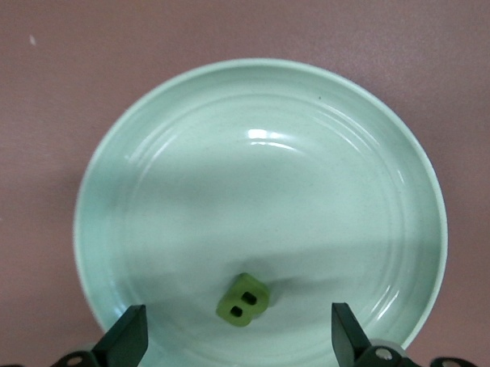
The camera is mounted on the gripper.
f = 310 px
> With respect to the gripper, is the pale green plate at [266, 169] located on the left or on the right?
right
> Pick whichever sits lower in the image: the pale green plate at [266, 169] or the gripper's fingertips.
the gripper's fingertips
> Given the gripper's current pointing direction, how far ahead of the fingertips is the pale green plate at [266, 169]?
23 millimeters
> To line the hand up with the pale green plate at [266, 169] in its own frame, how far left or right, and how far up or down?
right 15 millimeters; up 72 millimeters
